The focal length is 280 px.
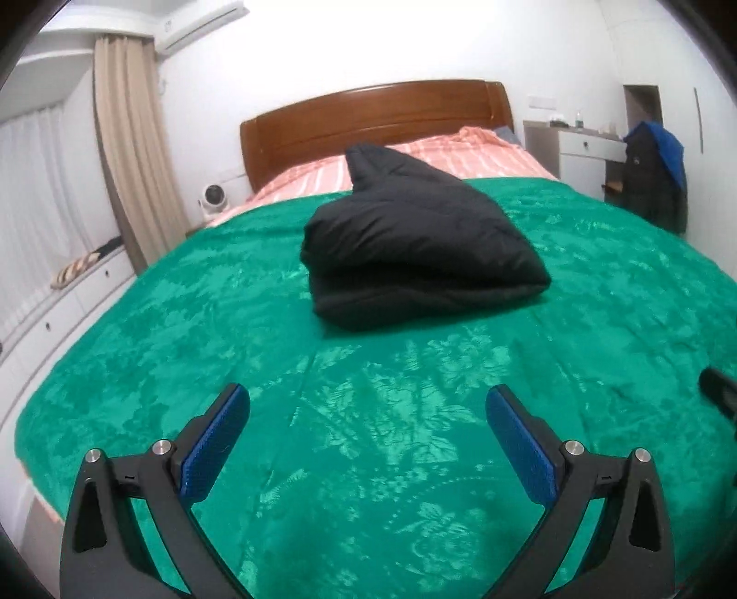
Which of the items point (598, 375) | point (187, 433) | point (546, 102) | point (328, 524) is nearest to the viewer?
point (187, 433)

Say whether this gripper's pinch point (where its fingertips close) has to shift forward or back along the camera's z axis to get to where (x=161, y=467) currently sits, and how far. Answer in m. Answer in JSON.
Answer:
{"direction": "back", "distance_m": 0.076}

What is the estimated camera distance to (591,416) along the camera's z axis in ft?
0.50

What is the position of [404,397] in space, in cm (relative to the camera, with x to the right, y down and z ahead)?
(3.2, 7.4, 21.8)

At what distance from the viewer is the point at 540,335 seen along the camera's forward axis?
24.1 centimetres

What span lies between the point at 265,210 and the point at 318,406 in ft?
3.42

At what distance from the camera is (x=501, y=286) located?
0.947 feet

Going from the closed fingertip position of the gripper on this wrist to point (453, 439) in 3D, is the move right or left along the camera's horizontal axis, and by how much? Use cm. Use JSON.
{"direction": "right", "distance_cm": 6.2}

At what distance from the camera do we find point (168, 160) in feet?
6.00

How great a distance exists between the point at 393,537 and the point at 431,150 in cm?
176.3

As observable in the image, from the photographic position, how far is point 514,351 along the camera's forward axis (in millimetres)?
233

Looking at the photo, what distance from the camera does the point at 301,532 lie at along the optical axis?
0.13 metres

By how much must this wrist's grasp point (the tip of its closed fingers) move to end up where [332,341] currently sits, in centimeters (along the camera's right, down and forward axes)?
(-3.4, 0.3, 16.9)

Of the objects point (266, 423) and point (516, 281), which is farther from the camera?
point (516, 281)

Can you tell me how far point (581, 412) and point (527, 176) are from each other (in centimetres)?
138.7

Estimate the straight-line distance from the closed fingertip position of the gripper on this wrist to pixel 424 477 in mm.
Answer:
89

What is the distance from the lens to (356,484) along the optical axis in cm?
16.0

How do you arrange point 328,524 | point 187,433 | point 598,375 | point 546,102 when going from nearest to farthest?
point 187,433, point 328,524, point 598,375, point 546,102

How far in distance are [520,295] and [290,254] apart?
45.2 centimetres

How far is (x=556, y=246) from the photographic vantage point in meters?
0.41

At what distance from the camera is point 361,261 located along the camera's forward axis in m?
0.29

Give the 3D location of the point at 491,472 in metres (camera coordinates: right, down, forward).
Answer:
(0.082, 0.108, 0.147)

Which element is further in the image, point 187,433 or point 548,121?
point 548,121

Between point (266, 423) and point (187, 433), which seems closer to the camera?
point (187, 433)

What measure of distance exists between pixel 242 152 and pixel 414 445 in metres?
2.25

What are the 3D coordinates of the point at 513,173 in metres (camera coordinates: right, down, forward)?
(0.757, -0.668, 1.179)

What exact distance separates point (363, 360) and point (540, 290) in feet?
0.71
